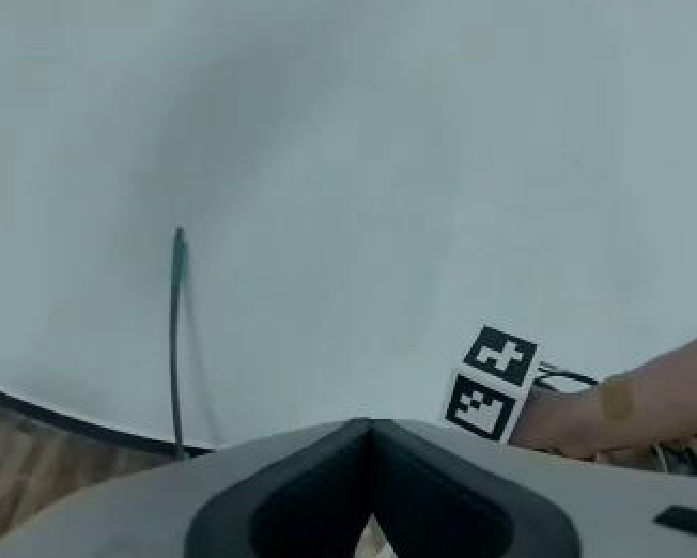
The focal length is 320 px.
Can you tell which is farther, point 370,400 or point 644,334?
point 644,334

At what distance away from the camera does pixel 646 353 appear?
1045 mm

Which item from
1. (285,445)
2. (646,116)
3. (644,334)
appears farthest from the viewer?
(644,334)

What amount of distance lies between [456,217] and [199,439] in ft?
3.088

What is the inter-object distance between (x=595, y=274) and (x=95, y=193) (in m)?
1.277

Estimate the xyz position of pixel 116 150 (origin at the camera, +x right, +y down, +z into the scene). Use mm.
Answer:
(-449, -242, 524)

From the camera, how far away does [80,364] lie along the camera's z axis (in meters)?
0.718

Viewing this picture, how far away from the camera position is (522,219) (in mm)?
701

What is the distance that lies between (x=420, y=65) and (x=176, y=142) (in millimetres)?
482

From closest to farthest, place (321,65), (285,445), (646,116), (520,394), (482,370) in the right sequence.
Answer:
(285,445), (520,394), (482,370), (321,65), (646,116)

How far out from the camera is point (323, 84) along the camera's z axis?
0.532 meters

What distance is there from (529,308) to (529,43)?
2.176ft

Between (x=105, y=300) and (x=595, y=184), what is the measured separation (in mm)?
1227

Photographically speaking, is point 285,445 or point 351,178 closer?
point 285,445

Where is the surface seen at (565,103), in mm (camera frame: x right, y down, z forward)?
(491, -398, 588)

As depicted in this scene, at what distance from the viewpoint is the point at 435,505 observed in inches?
3.04

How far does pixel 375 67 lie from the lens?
1.732ft

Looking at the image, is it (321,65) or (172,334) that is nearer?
(321,65)

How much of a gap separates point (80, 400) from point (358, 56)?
44.74 inches

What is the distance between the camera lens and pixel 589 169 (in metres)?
0.664

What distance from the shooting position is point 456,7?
1.596 feet

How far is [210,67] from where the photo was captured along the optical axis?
490 millimetres

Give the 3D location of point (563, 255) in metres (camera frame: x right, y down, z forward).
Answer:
(0.574, -0.059, 0.762)
